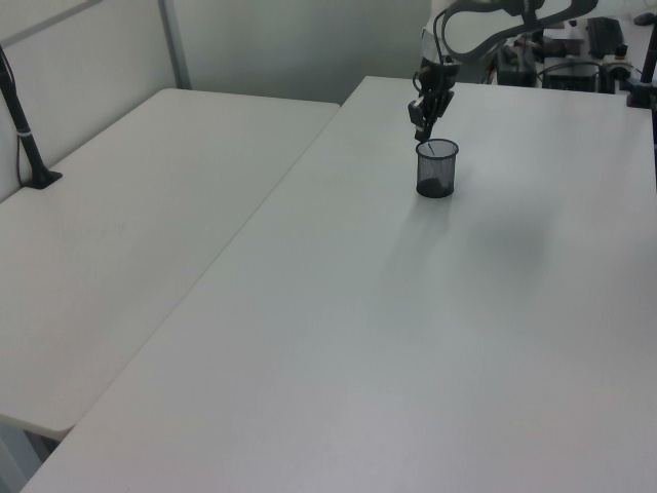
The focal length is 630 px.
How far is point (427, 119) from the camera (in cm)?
128.1
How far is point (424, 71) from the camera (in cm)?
121.7
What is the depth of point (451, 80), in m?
1.22
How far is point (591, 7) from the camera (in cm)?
92.7
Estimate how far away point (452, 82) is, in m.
1.22
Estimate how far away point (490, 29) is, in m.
1.01
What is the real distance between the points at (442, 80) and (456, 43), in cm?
17.1
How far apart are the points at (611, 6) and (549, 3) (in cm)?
8.8
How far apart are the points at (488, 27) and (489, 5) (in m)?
0.03
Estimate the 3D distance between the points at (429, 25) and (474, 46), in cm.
16.9
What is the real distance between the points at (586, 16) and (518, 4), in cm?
10.2
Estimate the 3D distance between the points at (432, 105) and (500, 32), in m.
0.27
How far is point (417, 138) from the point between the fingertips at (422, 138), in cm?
2.2
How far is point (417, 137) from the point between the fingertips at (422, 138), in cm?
2.4
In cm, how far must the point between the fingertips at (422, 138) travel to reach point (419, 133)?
3.0
